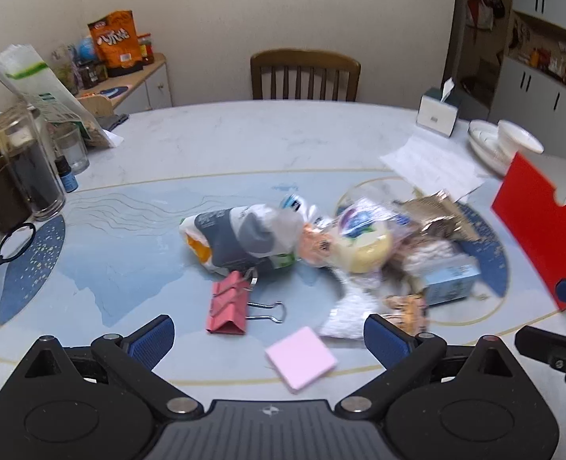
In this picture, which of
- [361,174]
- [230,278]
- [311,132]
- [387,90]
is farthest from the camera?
[387,90]

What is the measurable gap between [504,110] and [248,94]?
2.232 meters

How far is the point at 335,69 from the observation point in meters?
1.103

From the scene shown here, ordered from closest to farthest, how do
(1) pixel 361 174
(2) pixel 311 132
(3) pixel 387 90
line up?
(1) pixel 361 174
(2) pixel 311 132
(3) pixel 387 90

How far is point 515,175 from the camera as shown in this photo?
12.94 inches

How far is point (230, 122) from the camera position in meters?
0.555

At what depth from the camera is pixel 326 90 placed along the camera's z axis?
47.32 inches

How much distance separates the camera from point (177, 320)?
250mm

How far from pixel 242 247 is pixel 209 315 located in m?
0.071

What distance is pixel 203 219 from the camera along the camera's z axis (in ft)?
0.832

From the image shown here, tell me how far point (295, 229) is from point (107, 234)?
0.244m

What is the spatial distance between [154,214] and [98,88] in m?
0.777

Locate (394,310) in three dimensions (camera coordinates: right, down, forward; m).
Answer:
(0.093, 0.066, 0.229)

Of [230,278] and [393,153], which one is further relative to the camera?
[393,153]

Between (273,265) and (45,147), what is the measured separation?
43.0 cm

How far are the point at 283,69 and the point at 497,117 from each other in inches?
83.63

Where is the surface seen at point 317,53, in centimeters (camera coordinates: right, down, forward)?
(14.8, -72.9, 106.4)

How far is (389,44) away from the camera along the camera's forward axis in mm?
1084

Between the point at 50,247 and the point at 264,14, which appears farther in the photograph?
the point at 264,14

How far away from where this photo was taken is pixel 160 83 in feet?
3.254

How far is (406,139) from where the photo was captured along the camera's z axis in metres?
0.536

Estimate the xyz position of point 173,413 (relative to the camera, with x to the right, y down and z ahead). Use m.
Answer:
(-0.024, 0.040, 0.053)

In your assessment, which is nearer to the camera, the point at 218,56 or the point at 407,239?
the point at 407,239
